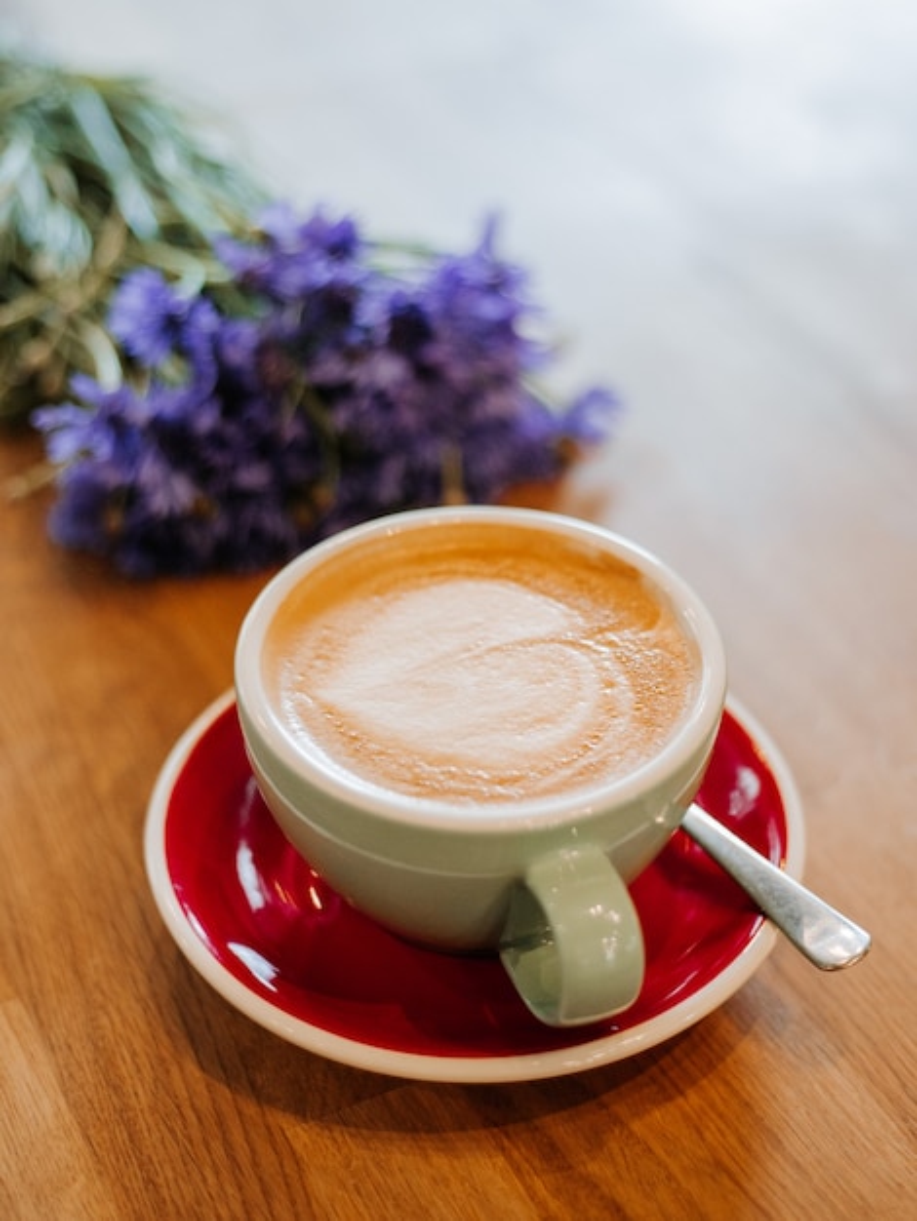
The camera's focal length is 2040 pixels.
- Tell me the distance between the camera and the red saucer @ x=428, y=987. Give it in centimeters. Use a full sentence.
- Seen from the camera, the red saucer @ x=428, y=987 lies at a depth of 45.9 centimeters.
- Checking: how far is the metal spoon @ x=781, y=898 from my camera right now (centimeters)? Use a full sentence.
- The metal spoon @ x=781, y=898 sits 45.4 centimeters from the camera.
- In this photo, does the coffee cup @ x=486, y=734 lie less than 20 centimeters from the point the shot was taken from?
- No.
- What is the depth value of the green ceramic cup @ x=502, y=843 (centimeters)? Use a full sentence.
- Relative to the camera, the green ceramic cup @ x=502, y=843 sits at a depth of 42.0 centimeters.
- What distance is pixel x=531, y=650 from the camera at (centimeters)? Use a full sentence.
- In this image, the depth of pixel x=531, y=650 is roughly 48.0 centimeters.
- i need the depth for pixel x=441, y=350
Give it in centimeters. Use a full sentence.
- Along the camera's viewing axis, pixel x=441, y=350 is 62.9 centimeters out.
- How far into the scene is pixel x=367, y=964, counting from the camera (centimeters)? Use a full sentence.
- Looking through the camera, pixel x=367, y=964 is about 46.6 centimeters away.
